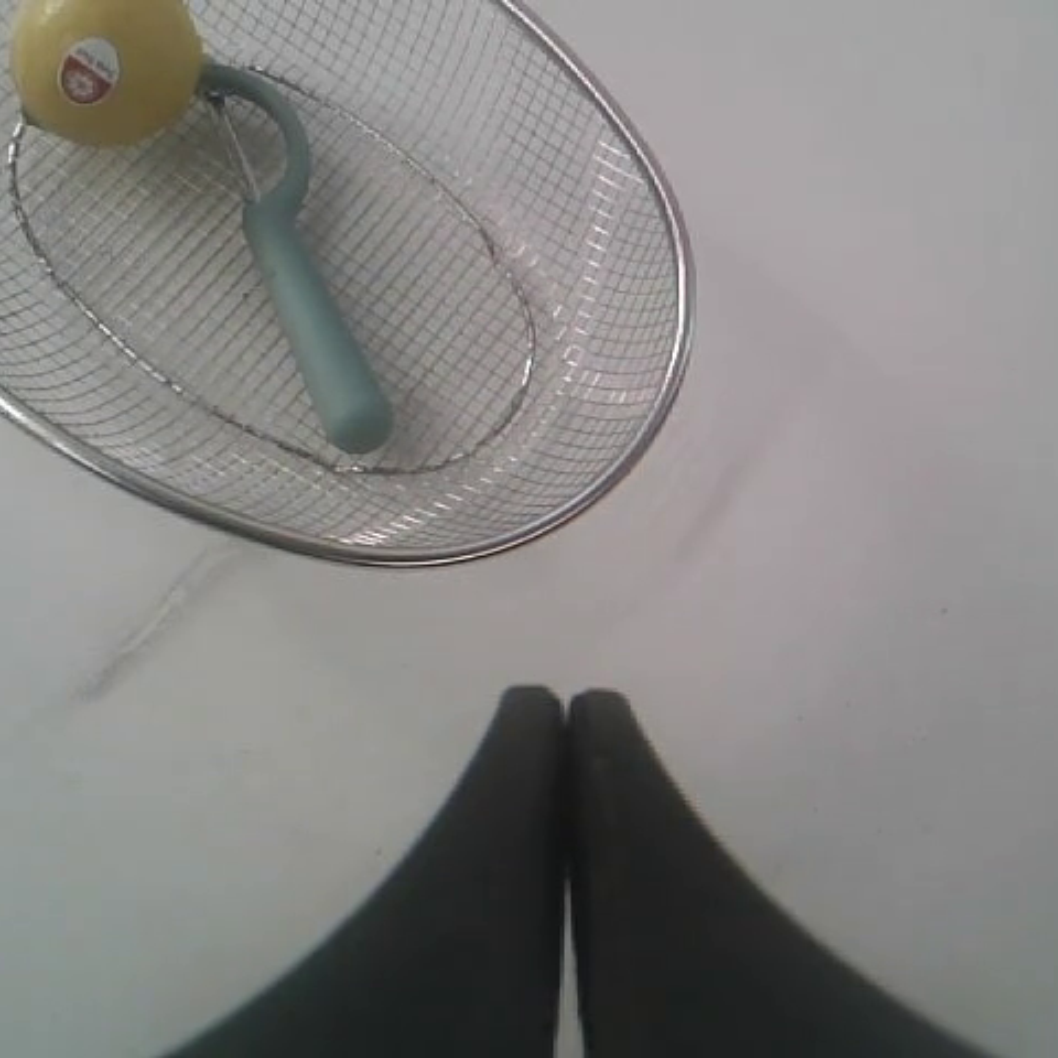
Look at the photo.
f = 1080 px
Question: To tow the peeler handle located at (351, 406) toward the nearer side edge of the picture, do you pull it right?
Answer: no

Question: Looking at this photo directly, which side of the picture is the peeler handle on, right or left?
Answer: left

